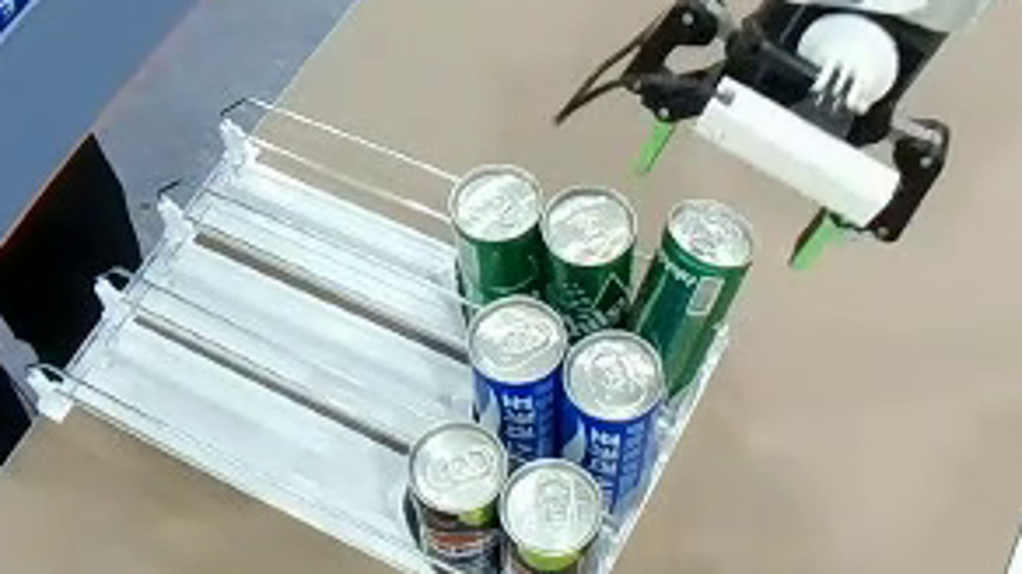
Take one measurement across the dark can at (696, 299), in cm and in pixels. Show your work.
Real span ≈ 4.8 cm
Opposite edges: (645, 279), (726, 311)
Span in the image = √((726 - 645)² + (311 - 279)²) = 87 px
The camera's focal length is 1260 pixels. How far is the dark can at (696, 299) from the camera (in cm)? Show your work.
Depth = focal length × real span / span in the image = 1260 × 4.8 / 87 = 69.5 cm
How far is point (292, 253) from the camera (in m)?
0.847
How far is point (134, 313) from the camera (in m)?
0.836
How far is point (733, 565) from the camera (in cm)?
73.0
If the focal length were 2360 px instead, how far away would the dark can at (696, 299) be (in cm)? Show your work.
Depth = focal length × real span / span in the image = 2360 × 4.8 / 87 = 130.2 cm
